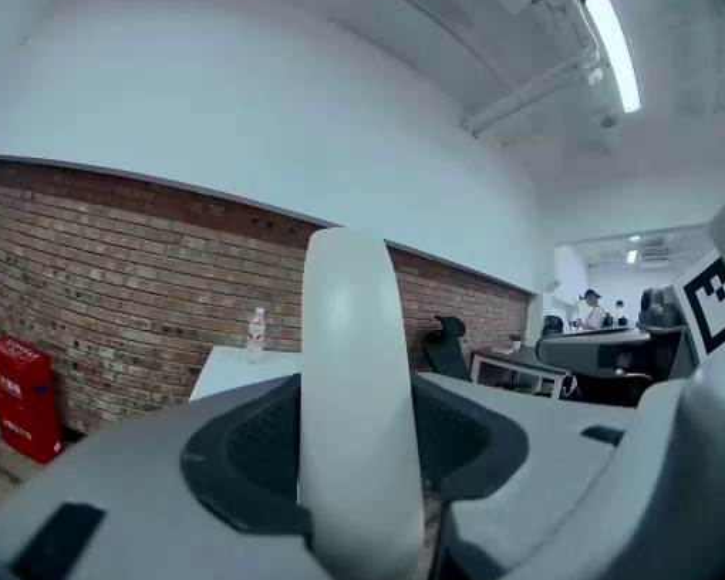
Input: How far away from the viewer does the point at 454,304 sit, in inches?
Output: 66.5
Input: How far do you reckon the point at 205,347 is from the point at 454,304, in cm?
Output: 170.4
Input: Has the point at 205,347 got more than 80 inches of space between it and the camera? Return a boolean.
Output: false
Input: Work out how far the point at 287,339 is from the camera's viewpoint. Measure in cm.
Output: 105.5
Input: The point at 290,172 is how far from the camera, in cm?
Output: 89.2
